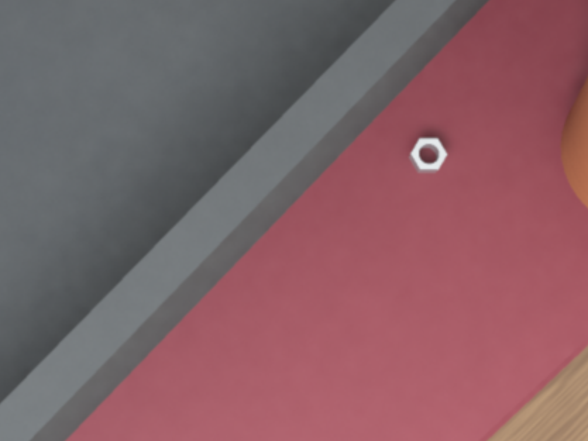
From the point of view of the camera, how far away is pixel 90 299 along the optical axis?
41.7cm

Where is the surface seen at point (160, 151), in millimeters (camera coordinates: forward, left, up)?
(427, 41, 21)

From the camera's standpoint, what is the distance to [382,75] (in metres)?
0.36

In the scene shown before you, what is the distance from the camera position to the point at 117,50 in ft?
1.42

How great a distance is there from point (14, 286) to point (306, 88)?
0.350ft

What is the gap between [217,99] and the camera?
43.1 centimetres

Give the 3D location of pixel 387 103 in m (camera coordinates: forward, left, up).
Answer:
(0.430, -0.028, 0.036)

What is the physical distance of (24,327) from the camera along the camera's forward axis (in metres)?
0.41

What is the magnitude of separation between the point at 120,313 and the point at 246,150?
99 mm

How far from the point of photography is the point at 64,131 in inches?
16.77

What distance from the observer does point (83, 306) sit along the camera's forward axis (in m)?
0.42

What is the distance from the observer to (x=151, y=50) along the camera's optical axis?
0.43m
